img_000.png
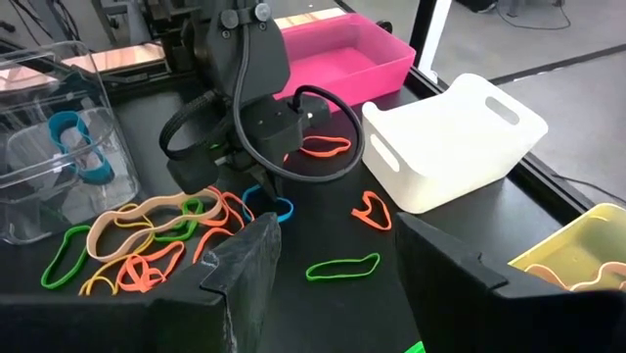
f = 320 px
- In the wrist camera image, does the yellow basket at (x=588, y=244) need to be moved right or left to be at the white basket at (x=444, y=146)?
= left
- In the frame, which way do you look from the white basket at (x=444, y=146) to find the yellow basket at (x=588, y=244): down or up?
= down
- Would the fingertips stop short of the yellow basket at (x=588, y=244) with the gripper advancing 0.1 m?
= yes
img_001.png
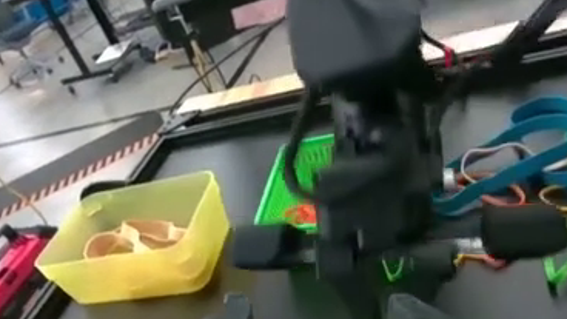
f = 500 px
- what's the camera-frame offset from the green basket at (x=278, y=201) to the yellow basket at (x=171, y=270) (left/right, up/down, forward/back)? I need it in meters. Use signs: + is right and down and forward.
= (-0.103, +0.068, -0.019)
